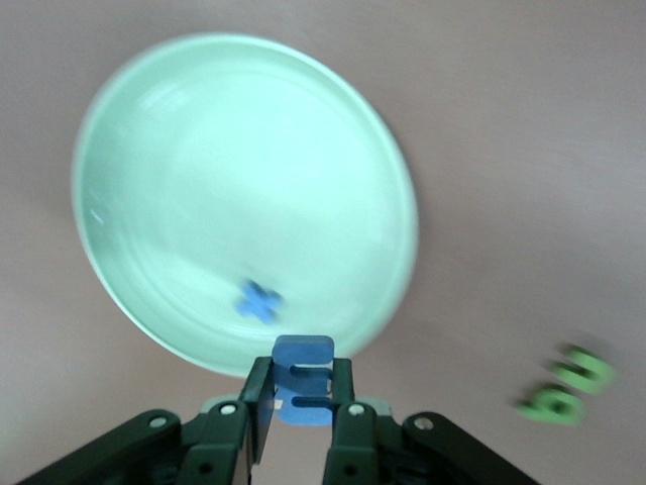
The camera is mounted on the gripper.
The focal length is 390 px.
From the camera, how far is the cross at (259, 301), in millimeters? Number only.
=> 255
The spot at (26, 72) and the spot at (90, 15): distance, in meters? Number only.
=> 0.058
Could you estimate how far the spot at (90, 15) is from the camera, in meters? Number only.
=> 0.224
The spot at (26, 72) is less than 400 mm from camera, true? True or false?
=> True.
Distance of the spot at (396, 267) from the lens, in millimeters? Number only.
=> 218
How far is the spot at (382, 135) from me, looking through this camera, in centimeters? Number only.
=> 19.3
